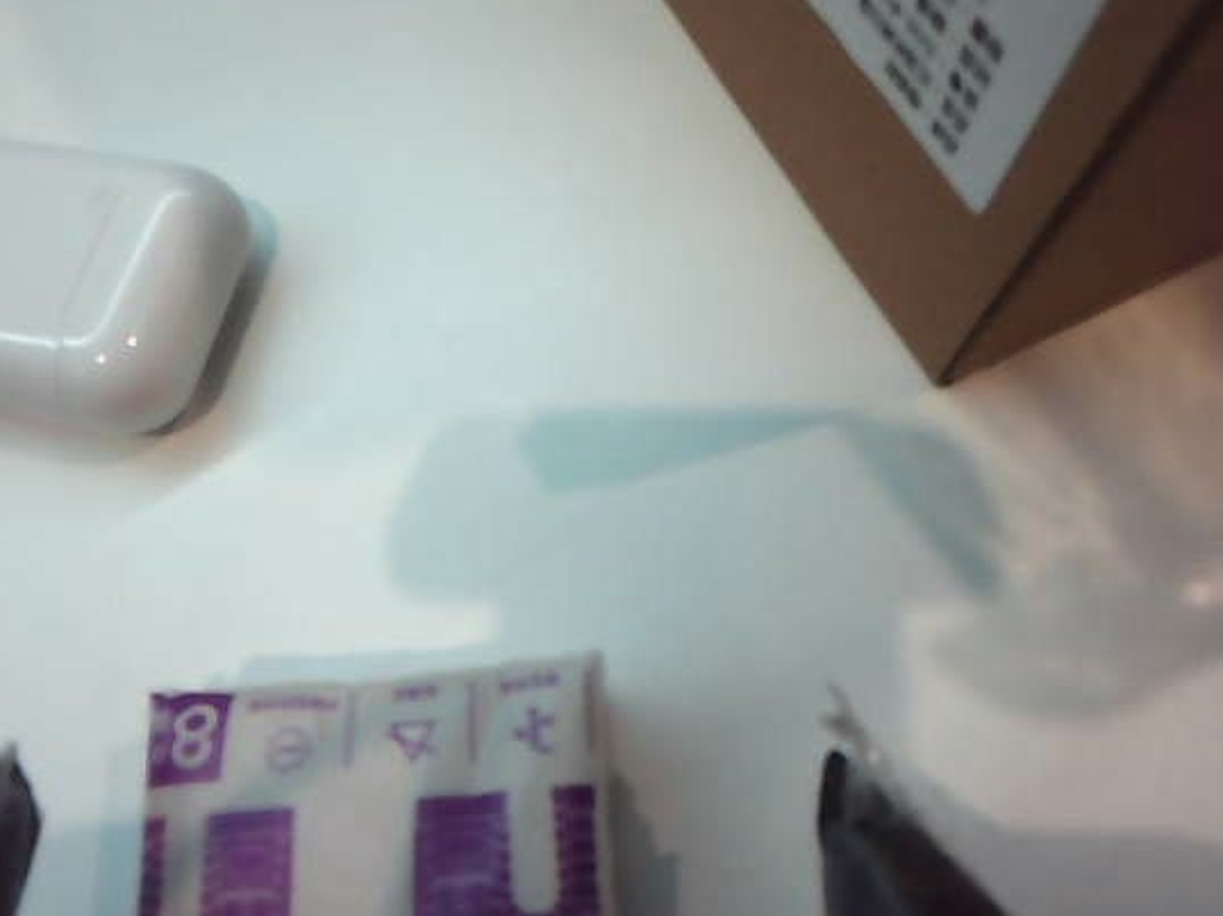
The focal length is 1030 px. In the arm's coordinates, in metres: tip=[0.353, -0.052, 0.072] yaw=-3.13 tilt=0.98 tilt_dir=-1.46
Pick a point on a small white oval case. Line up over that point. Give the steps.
Small white oval case: pixel (48, 287)
Spot straight below the gripper: (440, 803)
Error right in the picture ≈ -0.061 m
Error up in the picture ≈ 0.068 m
Picture right, in the arm's axes = (cos(yaw), sin(yaw)) = (cos(-3.13), sin(-3.13)) = (-1.000, -0.012)
Picture up, in the arm's axes = (-sin(yaw), cos(yaw)) = (0.012, -1.000)
Move = error right * picture right + error up * picture up = -0.061 * (-1.000, -0.012) + 0.068 * (0.012, -1.000) = (0.062, -0.067) m
Goal = tip + move = (0.353, -0.052) + (0.062, -0.067) = (0.415, -0.119) m
Distance to move = sqrt(0.062^2 + (-0.067)^2) = 0.091 m
Lined up before the move (within 0.02 m)? 0.091 >= 0.02, so no
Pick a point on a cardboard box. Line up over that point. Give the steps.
Cardboard box: pixel (910, 37)
Spot straight below the gripper: (440, 803)
Error right in the picture ≈ 0.053 m
Error up in the picture ≈ 0.080 m
Picture right, in the arm's axes = (cos(yaw), sin(yaw)) = (cos(-3.13), sin(-3.13)) = (-1.000, -0.012)
Picture up, in the arm's axes = (-sin(yaw), cos(yaw)) = (0.012, -1.000)
Move = error right * picture right + error up * picture up = 0.053 * (-1.000, -0.012) + 0.080 * (0.012, -1.000) = (-0.052, -0.081) m
Goal = tip + move = (0.353, -0.052) + (-0.052, -0.081) = (0.301, -0.133) m
Distance to move = sqrt((-0.052)^2 + (-0.081)^2) = 0.096 m
Lined up before the move (within 0.02 m)? 0.096 >= 0.02, so no
